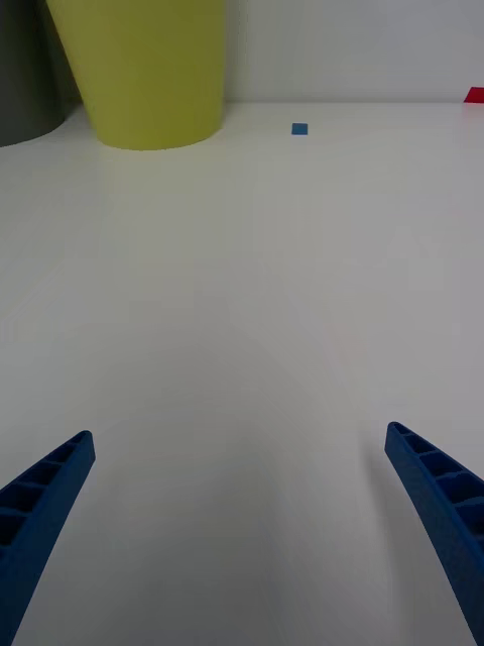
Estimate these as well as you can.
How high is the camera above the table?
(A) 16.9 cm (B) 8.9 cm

A

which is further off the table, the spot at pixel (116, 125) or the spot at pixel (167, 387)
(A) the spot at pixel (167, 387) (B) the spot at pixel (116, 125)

B

